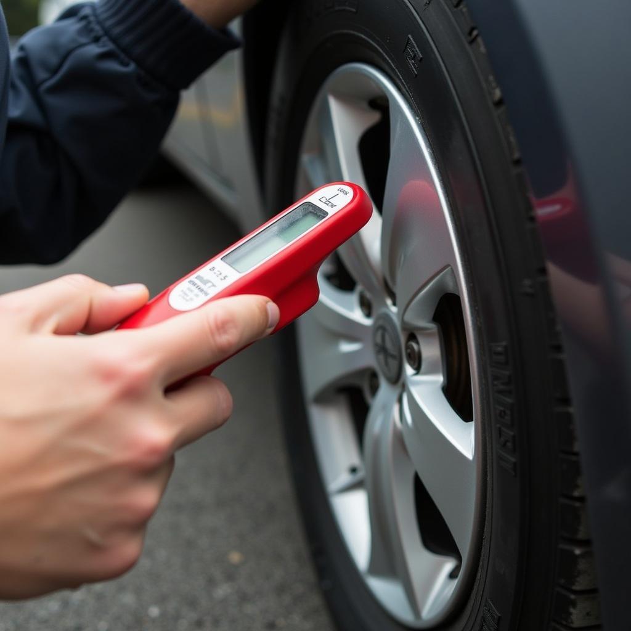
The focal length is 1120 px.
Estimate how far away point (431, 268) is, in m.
0.680
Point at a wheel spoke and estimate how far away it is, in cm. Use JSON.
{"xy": [395, 511], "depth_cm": 80.6}
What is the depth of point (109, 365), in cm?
54.4
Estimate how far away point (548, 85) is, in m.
0.565
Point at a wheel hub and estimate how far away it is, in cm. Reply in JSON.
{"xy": [386, 378], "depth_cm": 81.1}
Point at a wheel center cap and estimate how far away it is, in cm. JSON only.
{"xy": [387, 347], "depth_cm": 79.0}
